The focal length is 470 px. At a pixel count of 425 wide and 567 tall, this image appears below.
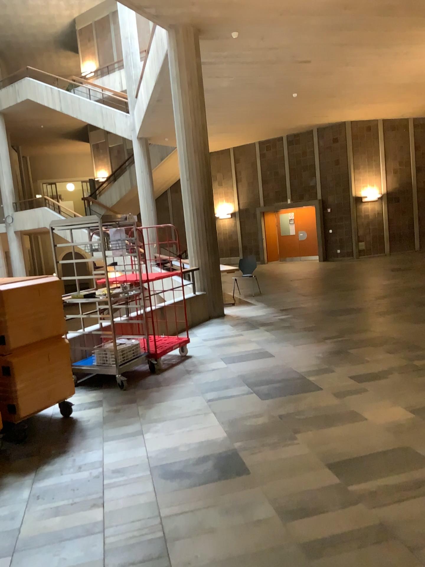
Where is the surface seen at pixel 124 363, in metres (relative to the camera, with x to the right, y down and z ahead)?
(-0.95, 0.86, 4.98)

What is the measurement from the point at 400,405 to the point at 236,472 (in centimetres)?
155

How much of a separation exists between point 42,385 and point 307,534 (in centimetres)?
246

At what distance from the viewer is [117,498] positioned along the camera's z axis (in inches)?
109

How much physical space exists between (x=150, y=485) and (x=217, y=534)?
652mm

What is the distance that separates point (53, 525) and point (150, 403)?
1739 millimetres

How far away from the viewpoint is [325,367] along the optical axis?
4.77 meters

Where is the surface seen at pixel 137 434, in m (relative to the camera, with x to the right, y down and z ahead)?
(-0.59, 1.18, 3.65)

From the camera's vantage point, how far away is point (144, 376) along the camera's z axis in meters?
4.95

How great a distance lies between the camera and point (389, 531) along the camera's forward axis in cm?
228

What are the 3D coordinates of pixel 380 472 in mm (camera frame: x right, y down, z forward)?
(995, 1129, 2803)

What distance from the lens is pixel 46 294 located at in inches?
154

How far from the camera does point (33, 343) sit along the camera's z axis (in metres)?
3.80

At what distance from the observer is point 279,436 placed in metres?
3.40

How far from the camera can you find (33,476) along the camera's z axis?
10.3 feet

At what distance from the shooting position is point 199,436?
352 cm
